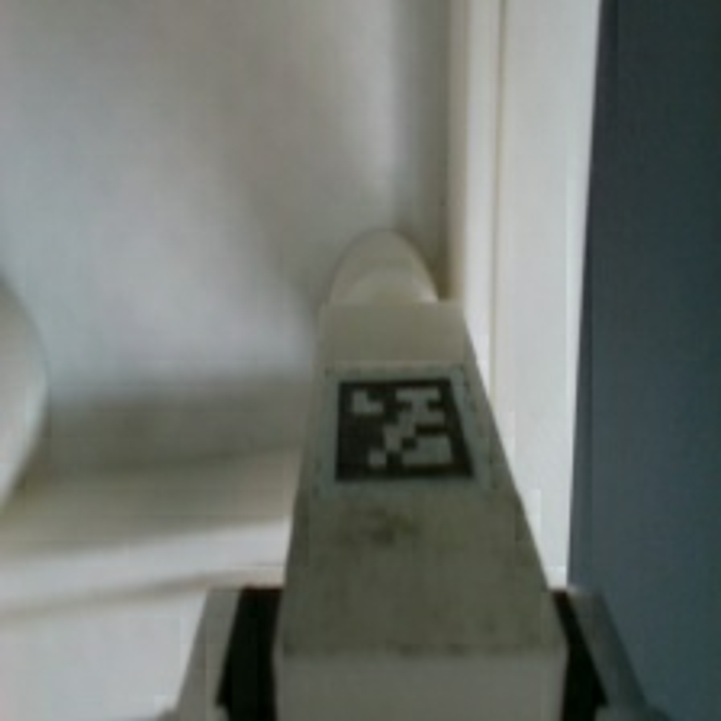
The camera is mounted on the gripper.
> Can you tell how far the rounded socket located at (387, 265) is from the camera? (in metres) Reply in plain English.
Looking through the camera, the rounded socket located at (387, 265) is about 0.127 metres away.
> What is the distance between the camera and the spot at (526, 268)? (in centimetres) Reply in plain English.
In camera coordinates, the spot at (526, 268) has a depth of 12.1 centimetres.
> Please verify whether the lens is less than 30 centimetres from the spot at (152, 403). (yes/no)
yes
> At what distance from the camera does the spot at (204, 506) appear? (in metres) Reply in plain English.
In camera coordinates, the spot at (204, 506) has a depth of 0.139 metres.
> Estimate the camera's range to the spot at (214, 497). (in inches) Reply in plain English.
The spot at (214, 497) is at a depth of 5.6 inches.
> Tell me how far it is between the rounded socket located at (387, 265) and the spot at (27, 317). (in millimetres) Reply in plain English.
Straight-line distance, the rounded socket located at (387, 265) to the spot at (27, 317): 104 millimetres.
